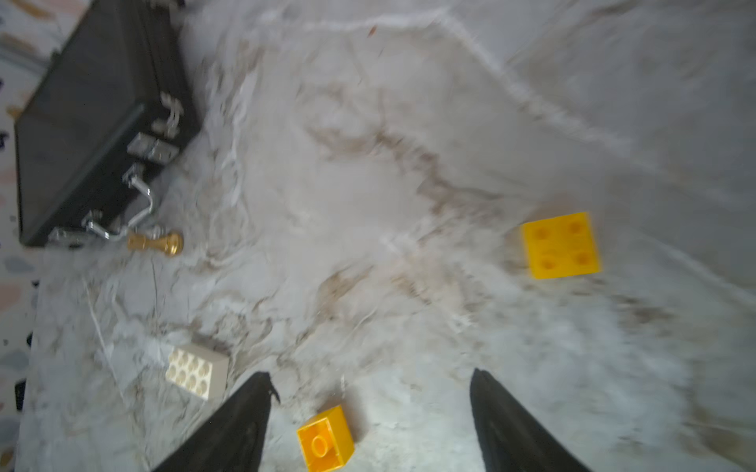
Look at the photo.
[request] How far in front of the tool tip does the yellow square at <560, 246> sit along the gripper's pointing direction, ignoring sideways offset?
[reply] 7 cm
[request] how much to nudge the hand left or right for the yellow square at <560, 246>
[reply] right: 10 cm
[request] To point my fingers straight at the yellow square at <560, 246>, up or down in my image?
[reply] up
